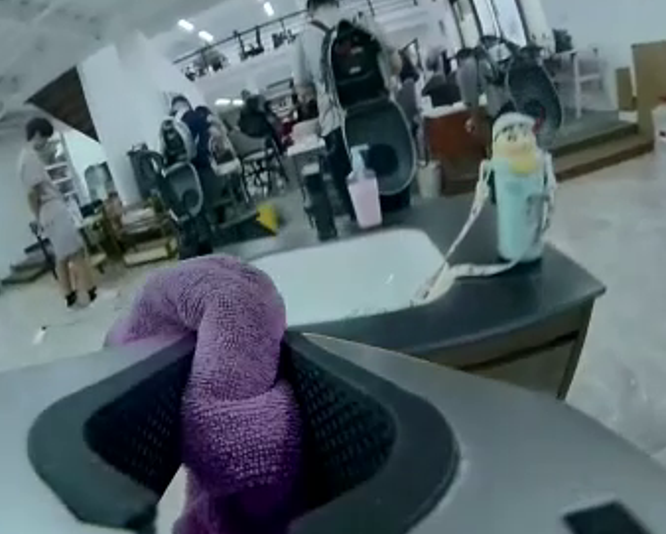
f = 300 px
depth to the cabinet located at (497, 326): 16.2 in
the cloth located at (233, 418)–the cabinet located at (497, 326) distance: 16.1 in
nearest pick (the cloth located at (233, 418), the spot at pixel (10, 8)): the cloth located at (233, 418)
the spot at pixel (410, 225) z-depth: 29.2 in
